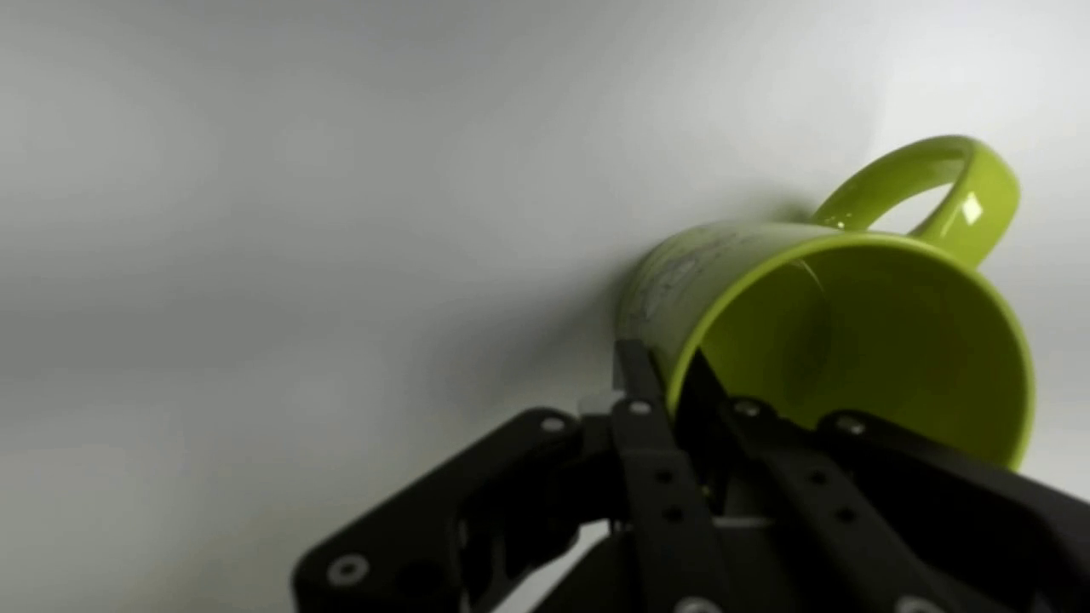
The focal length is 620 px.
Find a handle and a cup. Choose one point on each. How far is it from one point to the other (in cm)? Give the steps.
Handle: pixel (940, 160), depth ≈ 17.2 cm
Cup: pixel (841, 316), depth ≈ 21.3 cm
Offset in the image plane ≈ 4.4 cm
Depth offset = 21.3 - 17.2 = 4.1 cm
Total distance = sqrt(offset in the image plane^2 + depth offset^2) = sqrt(4.4^2 + 4.1^2) = 6.0 cm
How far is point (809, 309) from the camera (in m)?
0.222
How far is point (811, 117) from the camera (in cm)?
21.9
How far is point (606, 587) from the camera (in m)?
0.084
